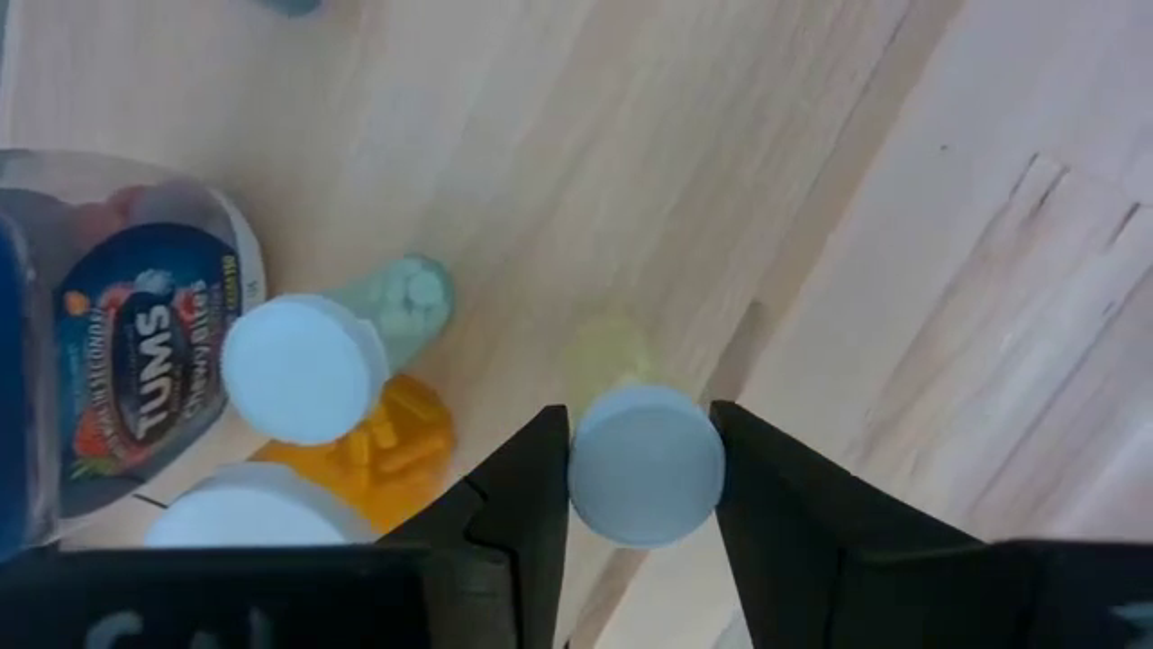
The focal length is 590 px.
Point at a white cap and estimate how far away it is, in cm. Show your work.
Position in the image: (307, 359)
Edges: (228, 332), (374, 404)
Apparent span = √((374 - 228)² + (404 - 332)²) = 163 px
True span ≈ 2.6 cm
Depth = focal length · true span / apparent span = 590 · 2.6 / 163 = 9.4 cm
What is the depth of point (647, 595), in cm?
23.5
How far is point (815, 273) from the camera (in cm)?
19.4
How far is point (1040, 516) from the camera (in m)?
0.213
